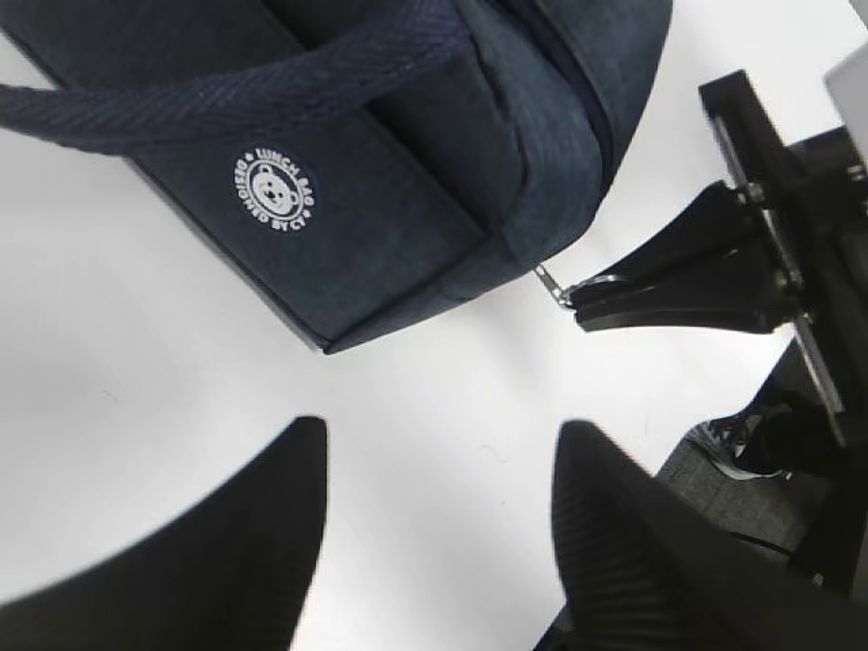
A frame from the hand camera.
<question>Work out how the tool tip must move in its own frame to touch the bag at <381, 204>. Round it. Answer in a sentence.</question>
<answer>It needs 1 inch to the left, 1 inch up and 5 inches forward.</answer>
